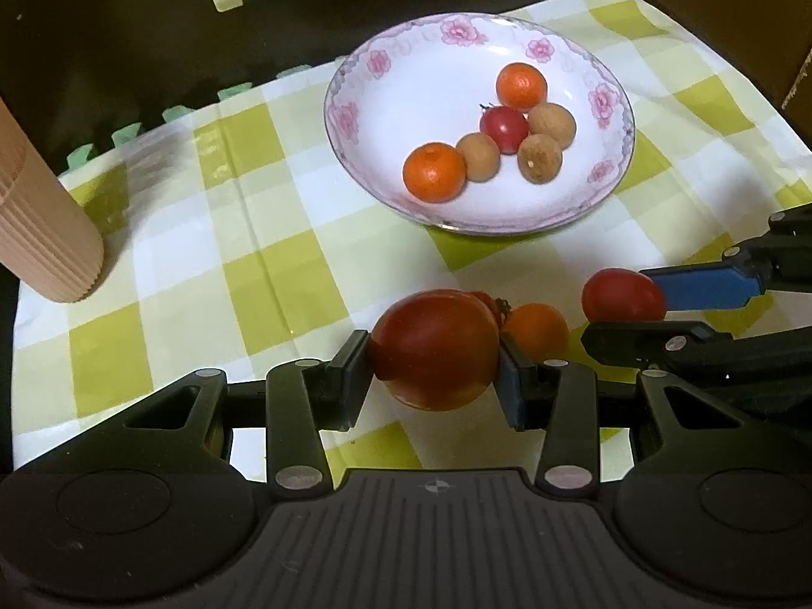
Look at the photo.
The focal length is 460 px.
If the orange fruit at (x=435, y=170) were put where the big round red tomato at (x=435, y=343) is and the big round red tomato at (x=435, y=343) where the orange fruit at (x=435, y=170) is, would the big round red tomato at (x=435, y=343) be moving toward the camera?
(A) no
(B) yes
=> A
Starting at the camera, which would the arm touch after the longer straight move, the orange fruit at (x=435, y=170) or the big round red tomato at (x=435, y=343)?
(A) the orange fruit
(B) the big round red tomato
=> A
